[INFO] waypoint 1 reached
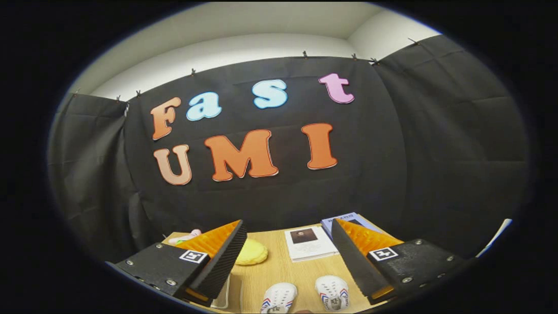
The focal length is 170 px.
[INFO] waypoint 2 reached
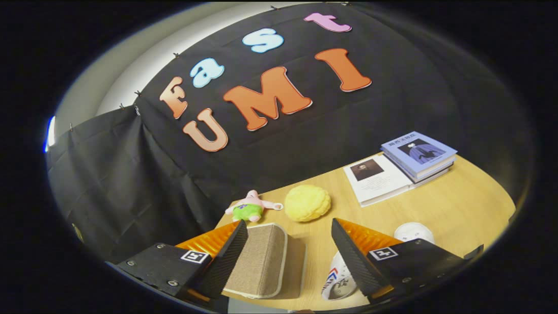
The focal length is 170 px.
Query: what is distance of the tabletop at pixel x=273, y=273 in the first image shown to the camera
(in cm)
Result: 48.9 centimeters
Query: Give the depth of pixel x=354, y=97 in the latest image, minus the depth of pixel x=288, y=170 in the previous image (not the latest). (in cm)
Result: -20.3 centimeters
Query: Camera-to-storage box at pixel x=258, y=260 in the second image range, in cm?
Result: 27.3 centimeters
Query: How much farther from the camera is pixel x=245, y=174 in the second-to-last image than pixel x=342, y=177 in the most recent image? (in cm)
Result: 19.5 centimeters
